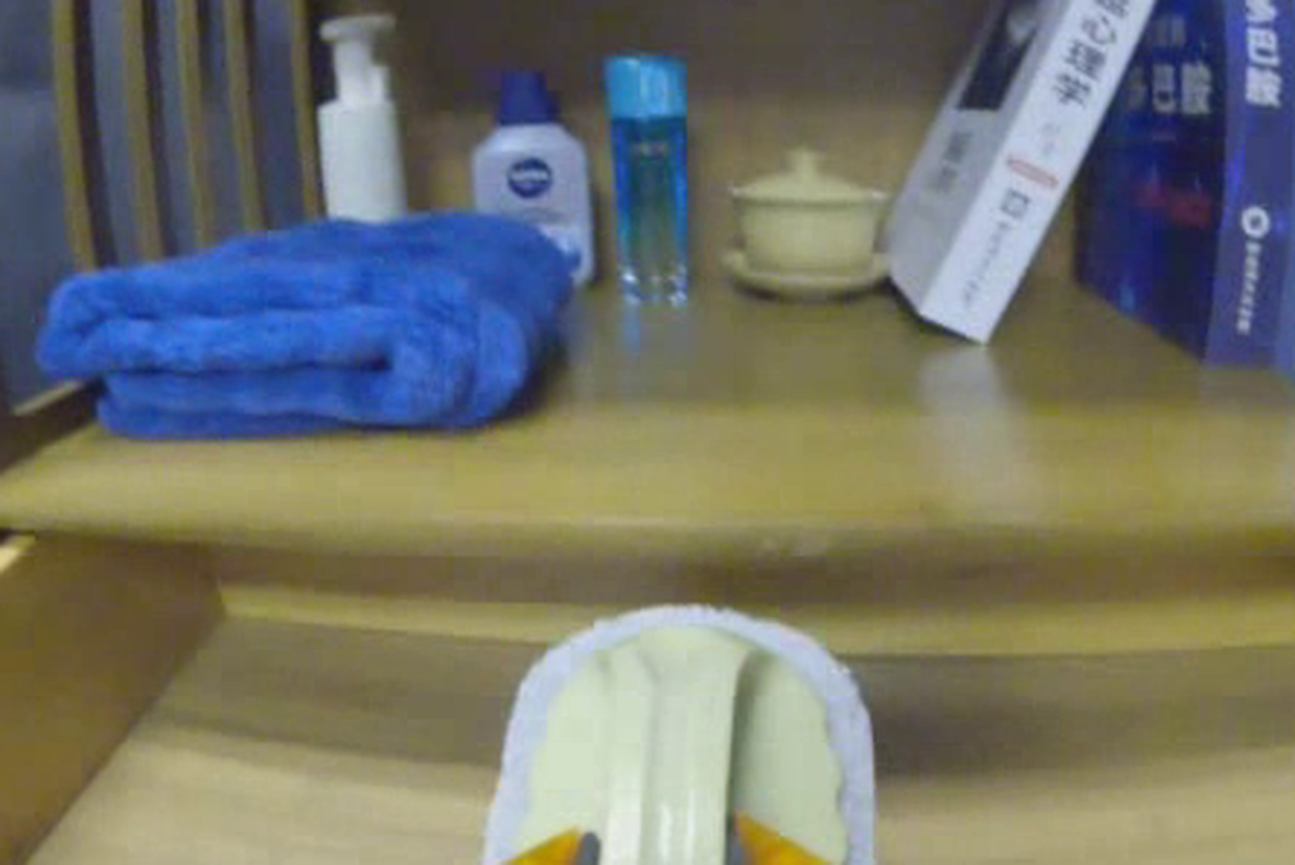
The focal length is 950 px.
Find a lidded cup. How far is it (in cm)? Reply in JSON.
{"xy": [810, 225], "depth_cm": 43.4}
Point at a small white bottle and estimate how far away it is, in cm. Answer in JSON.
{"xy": [536, 173], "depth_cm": 46.5}
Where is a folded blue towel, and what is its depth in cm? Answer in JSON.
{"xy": [307, 327], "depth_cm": 27.8}
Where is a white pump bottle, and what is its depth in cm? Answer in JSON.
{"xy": [359, 120], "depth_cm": 45.6}
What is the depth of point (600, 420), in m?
0.311
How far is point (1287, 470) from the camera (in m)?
0.255
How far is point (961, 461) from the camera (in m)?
0.272
